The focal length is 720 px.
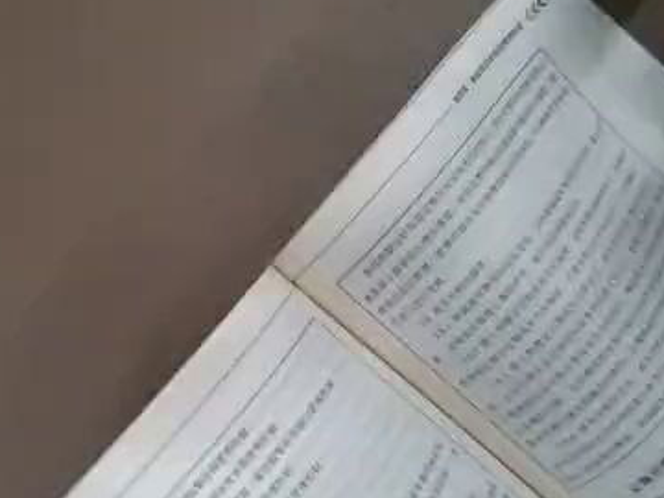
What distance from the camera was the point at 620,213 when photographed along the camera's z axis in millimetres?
275

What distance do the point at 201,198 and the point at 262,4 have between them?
0.08 meters

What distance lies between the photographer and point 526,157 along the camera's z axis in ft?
0.88

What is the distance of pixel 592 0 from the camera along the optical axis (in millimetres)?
310

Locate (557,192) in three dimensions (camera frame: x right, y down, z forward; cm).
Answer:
(8.0, -2.0, 26.7)

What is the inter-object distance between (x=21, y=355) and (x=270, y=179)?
0.12m

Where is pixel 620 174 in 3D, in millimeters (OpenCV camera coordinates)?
(108, -27, 283)

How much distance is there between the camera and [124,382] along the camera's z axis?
260mm

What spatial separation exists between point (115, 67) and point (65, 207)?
5.7 cm

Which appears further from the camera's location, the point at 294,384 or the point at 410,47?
the point at 410,47

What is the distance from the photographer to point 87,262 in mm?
262

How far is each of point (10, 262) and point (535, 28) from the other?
21.7 cm

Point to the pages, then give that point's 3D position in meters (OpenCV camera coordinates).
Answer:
[500,388], at (0.060, 0.050, 0.260)

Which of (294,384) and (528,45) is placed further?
(528,45)

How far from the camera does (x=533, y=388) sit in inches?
10.20

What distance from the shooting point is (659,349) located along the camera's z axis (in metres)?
0.26

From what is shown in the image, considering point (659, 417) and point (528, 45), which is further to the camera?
point (528, 45)

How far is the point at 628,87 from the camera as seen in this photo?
0.30 m
